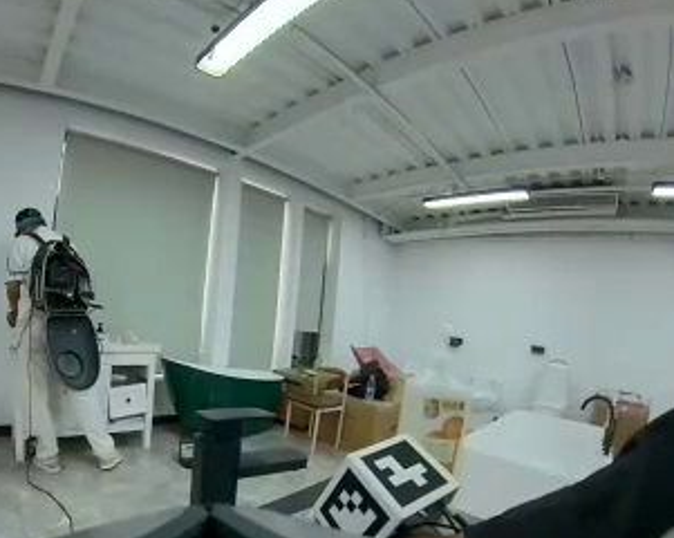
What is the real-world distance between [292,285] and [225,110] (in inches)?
79.35

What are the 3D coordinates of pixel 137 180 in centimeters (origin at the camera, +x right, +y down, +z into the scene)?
(-166.5, -86.3, 262.9)

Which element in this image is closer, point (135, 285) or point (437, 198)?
point (135, 285)

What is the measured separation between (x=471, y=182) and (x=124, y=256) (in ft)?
12.277

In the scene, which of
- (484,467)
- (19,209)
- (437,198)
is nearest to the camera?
(484,467)

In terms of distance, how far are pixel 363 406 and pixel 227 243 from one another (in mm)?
2009

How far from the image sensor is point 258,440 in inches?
102.23

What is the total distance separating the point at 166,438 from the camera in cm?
214.9

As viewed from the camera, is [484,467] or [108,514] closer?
[108,514]

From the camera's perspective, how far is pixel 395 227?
5.571 m

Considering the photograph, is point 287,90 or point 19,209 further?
point 287,90

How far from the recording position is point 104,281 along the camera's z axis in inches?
89.49

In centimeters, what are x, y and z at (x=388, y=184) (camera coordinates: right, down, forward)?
(62.8, -99.6, 428.5)

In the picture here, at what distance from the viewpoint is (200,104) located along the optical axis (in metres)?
2.758

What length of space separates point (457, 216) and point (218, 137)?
3.607 meters

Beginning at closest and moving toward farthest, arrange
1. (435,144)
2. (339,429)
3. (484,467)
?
1. (484,467)
2. (339,429)
3. (435,144)

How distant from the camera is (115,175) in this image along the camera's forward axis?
2459 millimetres

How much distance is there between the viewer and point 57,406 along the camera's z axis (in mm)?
1444

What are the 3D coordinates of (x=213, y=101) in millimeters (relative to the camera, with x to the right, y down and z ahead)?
(-957, -1497, 2762)

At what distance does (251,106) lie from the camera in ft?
9.483

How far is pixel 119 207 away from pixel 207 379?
165.7 cm

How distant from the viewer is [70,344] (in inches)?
54.13

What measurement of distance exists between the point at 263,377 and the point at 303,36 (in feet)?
8.442
